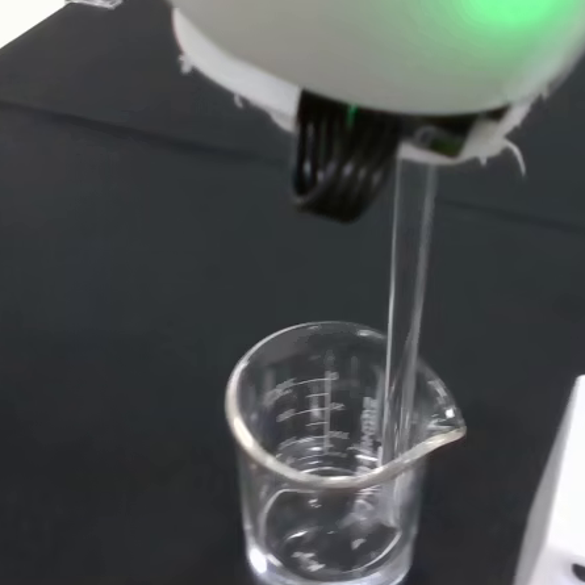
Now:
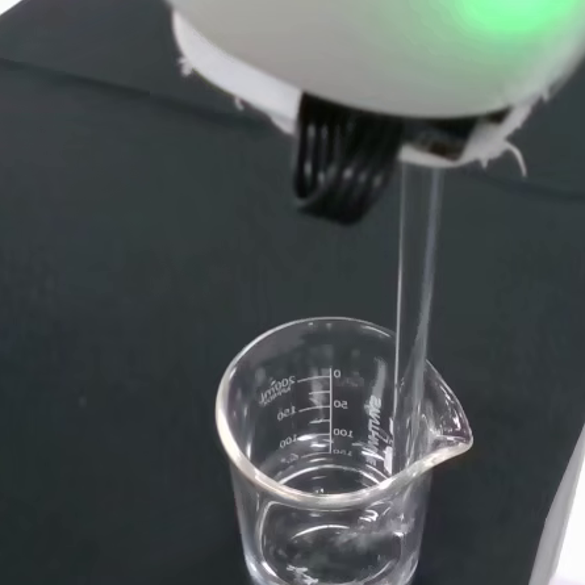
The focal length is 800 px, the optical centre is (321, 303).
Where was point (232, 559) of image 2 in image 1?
[233, 558]
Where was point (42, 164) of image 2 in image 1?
[37, 196]
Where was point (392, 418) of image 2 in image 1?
[386, 417]
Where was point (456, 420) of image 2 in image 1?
[449, 411]
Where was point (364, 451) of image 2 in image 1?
[359, 454]
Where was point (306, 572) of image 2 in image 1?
[312, 557]
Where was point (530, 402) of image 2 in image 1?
[511, 409]
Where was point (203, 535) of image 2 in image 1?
[205, 538]
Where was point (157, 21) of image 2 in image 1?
[143, 62]
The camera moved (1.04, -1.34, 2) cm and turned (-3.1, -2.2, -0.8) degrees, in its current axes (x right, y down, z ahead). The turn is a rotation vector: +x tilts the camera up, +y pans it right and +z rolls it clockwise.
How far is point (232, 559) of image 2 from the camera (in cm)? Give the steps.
In image 1: (233, 558)
Lens distortion: small
With the camera's turn undone = (233, 558) rotated by (3.1, 2.2, 0.8) degrees = (262, 509)
Shift in y = 509 - 559 = -50 px
Pixels from centre = 509 - 303 = 206 px
Depth = (focal length × move down - pixels from centre × move ahead) / shift = (800 × (-1.34) - 206 × 2) / (-50) = (-1072 - 412) / (-50) = -1484 / (-50) = 29.7 cm
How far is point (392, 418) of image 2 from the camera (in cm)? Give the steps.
In image 1: (386, 417)
Lens distortion: small
With the camera's turn undone = (386, 417) rotated by (3.1, 2.2, 0.8) degrees = (415, 375)
Shift in y = 375 - 418 = -43 px
Pixels from centre = 375 - 303 = 72 px
Depth = (focal length × move down - pixels from centre × move ahead) / shift = (800 × (-1.34) - 72 × 2) / (-43) = (-1072 - 144) / (-43) = -1216 / (-43) = 28.3 cm
